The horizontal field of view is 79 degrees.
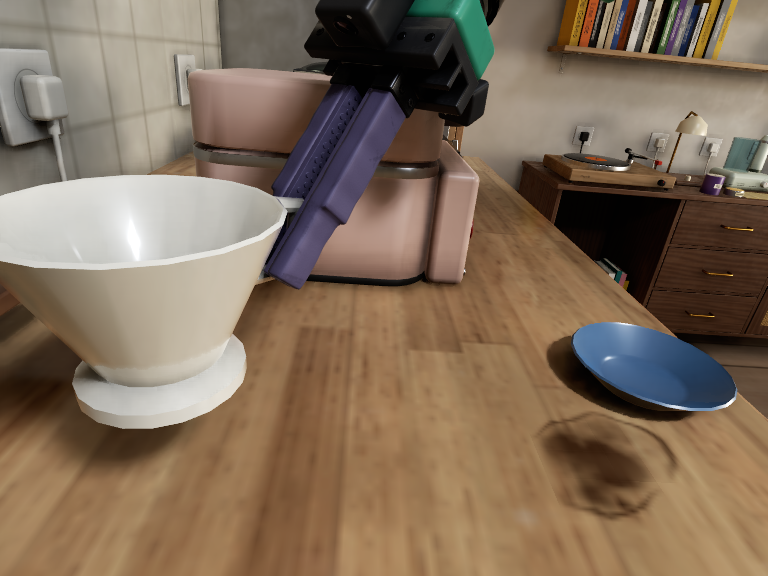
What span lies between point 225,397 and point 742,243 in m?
2.319

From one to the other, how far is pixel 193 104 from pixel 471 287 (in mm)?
293

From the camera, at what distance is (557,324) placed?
403 millimetres

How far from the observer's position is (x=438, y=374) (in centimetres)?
32.3

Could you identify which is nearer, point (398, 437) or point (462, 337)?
point (398, 437)

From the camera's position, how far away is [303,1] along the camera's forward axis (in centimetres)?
101.5

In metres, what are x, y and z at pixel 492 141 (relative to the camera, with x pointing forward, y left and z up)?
(2.173, -0.505, 0.682)

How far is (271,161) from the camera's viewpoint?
0.387 metres

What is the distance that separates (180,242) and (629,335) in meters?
0.328

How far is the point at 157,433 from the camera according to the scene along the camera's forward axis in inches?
9.93

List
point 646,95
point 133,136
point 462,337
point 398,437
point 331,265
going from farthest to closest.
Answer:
1. point 646,95
2. point 133,136
3. point 331,265
4. point 462,337
5. point 398,437

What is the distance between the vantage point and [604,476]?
251 mm

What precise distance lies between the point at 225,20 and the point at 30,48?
0.658 metres

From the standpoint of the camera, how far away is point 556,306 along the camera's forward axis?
43.4 centimetres

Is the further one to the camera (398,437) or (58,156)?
(58,156)

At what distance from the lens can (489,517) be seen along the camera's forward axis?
223 mm

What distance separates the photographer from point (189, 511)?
0.695 feet

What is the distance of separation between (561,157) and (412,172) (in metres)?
1.775

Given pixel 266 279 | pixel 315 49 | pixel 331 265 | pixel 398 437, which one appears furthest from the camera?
pixel 331 265

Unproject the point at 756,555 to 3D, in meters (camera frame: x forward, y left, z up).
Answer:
(0.216, -0.173, -0.124)

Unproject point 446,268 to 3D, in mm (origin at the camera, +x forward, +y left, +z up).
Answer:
(444, -60, 19)

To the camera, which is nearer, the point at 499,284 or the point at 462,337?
the point at 462,337

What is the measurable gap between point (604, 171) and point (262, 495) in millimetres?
1895
